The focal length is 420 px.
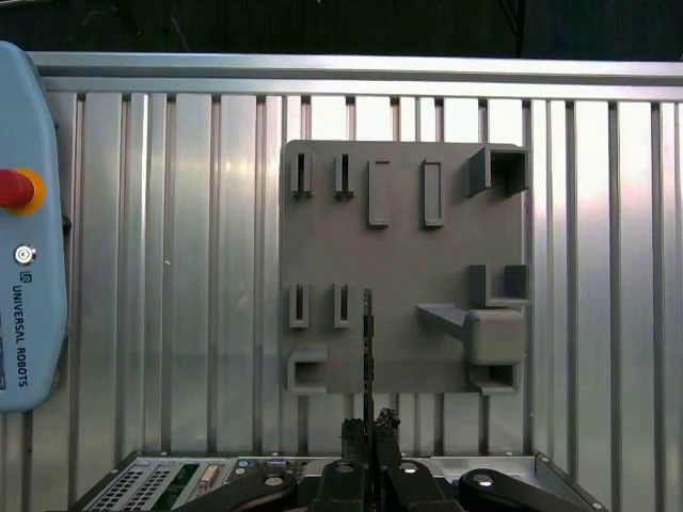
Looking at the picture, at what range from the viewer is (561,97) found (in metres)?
0.38

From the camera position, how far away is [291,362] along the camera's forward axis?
32.5 cm

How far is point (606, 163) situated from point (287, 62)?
30.0cm

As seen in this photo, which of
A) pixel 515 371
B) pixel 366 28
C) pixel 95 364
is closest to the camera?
pixel 515 371

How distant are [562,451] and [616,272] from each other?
0.545ft

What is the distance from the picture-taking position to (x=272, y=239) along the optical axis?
0.37 meters

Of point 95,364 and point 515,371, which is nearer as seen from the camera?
point 515,371

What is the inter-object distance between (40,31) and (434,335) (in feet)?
4.72

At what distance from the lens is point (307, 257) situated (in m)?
0.36

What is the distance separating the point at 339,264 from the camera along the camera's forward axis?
36.3 cm

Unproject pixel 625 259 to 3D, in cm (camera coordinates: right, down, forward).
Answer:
(25.6, -0.2, 37.5)

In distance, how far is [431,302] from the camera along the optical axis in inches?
14.32

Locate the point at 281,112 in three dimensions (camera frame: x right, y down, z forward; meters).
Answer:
(-0.052, -0.131, 0.372)

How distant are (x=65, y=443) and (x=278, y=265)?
23.8 centimetres

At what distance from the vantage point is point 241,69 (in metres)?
0.37

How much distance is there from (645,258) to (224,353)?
38.3 cm

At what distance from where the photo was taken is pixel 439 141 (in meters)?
0.38

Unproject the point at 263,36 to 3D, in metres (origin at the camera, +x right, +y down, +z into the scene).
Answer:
(-0.221, -0.647, 1.207)

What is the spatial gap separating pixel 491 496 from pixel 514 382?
0.813 feet

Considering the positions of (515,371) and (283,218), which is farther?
(283,218)

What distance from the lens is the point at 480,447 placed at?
0.37 metres

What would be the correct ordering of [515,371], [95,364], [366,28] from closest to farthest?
[515,371] → [95,364] → [366,28]
